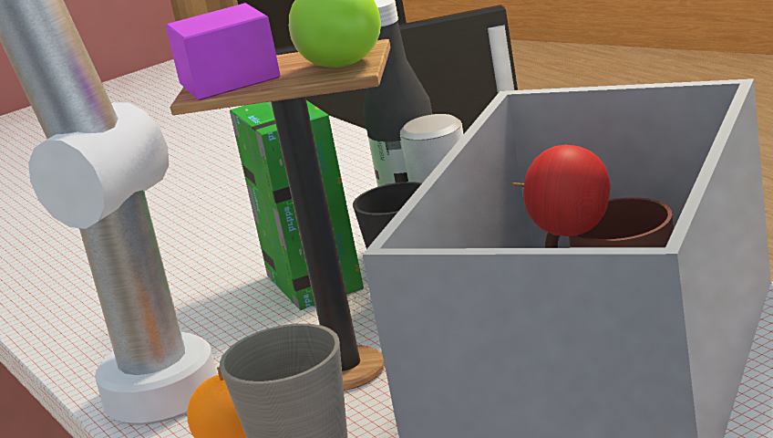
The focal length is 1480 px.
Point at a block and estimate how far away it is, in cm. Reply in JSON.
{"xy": [223, 50], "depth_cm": 102.6}
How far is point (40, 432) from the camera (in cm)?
215.6
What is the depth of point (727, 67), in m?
4.534
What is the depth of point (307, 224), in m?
1.096
